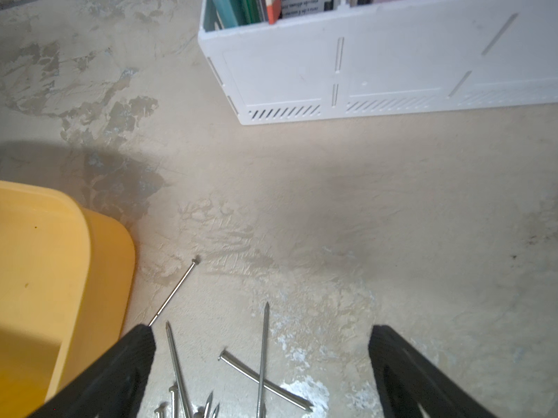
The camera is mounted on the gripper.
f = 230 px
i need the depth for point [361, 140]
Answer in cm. Roughly 20 cm
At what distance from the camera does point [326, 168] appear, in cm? Roughly 20 cm
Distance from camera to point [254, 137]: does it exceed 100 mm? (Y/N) Y
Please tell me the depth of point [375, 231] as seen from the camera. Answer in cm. Roughly 19 cm
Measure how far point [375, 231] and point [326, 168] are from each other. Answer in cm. Roughly 6 cm
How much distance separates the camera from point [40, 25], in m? Roughly 0.31 m
